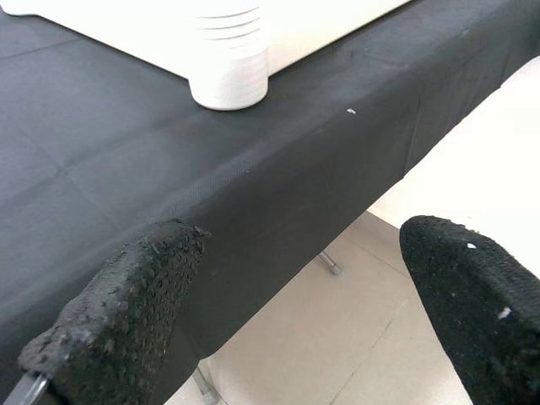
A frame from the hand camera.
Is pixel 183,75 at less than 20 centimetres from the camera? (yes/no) No
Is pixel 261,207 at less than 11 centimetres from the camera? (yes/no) No
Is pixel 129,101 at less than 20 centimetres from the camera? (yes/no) No
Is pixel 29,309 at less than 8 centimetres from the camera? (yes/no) No
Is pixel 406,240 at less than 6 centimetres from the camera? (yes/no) No
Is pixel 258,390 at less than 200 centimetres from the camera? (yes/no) Yes
